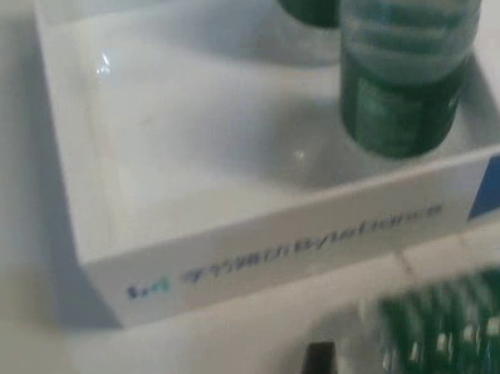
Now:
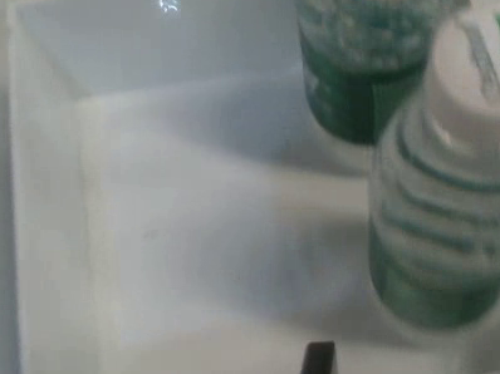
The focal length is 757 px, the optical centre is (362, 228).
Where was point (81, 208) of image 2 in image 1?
[86, 102]
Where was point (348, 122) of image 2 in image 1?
[313, 0]
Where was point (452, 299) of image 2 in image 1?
[412, 104]
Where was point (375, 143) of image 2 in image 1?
[336, 22]
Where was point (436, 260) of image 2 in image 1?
[397, 57]
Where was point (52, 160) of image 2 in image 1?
[63, 49]
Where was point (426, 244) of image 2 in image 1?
[389, 41]
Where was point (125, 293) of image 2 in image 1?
[130, 167]
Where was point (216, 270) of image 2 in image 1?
[208, 145]
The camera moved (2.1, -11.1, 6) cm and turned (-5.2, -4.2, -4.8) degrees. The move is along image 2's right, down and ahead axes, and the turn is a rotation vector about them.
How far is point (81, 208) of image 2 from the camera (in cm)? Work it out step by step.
Same point in image 1: (86, 102)
Lens distortion: small
Corrected for the turn = (86, 102) rotated by (5.2, 4.2, 4.8) degrees = (157, 13)
Shift in y = 13 - 208 = -195 px
Pixels from centre = 13 - 228 = -215 px
Depth = (focal length * move down - pixels from centre * move ahead) / shift = (757 * (-11.1) - (-215) * 6) / (-195) = (-8402.7 - (-1290)) / (-195) = -7112.7 / (-195) = 36.5 cm
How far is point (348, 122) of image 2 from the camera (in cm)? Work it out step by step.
Same point in image 1: (313, 0)
Lens distortion: small
Corrected for the turn = (313, 0) rotated by (5.2, 4.2, 4.8) degrees = (391, -78)
Shift in y = -78 - 122 = -200 px
Pixels from centre = -78 - 228 = -306 px
Depth = (focal length * move down - pixels from centre * move ahead) / shift = (757 * (-11.1) - (-306) * 6) / (-200) = (-8402.7 - (-1836)) / (-200) = -6566.7 / (-200) = 32.8 cm
